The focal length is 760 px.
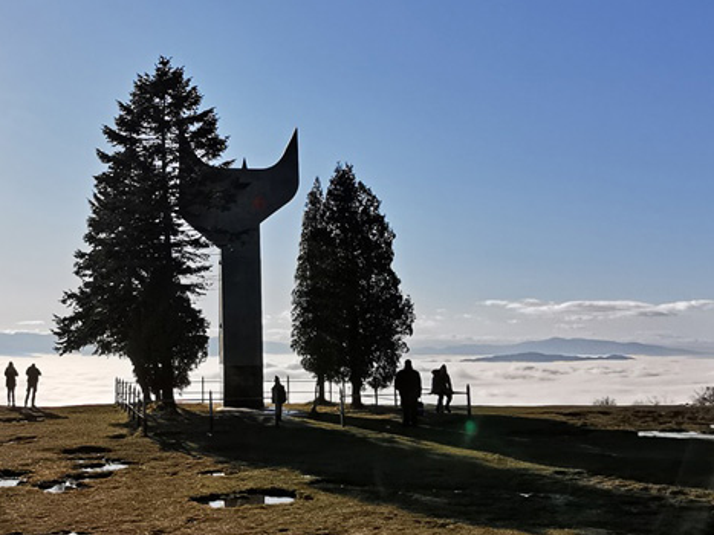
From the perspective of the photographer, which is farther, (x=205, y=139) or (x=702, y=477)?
(x=205, y=139)

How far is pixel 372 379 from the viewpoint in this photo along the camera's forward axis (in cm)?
4280

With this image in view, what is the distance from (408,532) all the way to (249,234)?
994 inches

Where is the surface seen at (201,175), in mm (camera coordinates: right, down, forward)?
(-6839, -4012, 32704)

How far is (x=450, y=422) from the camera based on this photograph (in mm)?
28682

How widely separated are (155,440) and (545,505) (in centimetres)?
1269

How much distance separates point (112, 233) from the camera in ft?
101

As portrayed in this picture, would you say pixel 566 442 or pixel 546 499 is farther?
pixel 566 442

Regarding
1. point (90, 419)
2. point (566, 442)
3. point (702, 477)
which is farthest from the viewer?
point (90, 419)

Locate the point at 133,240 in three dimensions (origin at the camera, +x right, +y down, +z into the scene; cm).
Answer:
(-897, -113, 2961)

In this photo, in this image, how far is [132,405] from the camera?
29.0 metres

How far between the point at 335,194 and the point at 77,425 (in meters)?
20.4

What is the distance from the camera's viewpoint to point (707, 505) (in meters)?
14.1

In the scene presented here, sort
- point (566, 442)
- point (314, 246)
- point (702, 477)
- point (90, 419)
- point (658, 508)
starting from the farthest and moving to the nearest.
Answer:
point (314, 246) → point (90, 419) → point (566, 442) → point (702, 477) → point (658, 508)

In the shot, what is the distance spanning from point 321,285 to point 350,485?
2456 cm

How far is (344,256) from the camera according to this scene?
40705mm

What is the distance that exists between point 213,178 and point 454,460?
60.3ft

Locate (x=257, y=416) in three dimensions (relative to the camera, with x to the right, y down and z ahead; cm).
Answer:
(-400, 583, 2971)

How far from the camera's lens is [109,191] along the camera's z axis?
31.9 meters

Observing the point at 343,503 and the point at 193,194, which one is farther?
the point at 193,194

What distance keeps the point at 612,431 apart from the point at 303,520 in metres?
15.9

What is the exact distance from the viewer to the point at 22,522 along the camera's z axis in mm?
12286

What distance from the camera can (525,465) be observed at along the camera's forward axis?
60.3 feet
